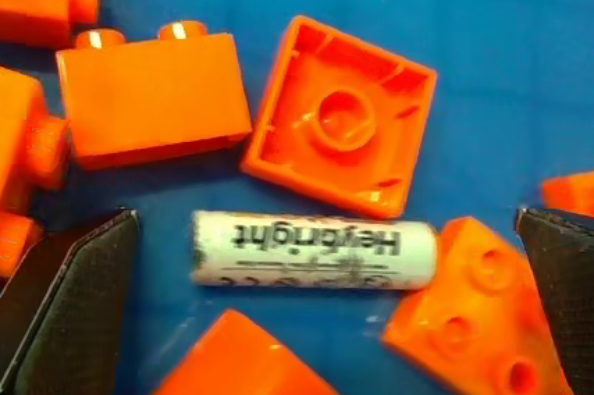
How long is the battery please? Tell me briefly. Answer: 4.6 cm, roughly.
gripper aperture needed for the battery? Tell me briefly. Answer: My estimate is 1.3 cm.
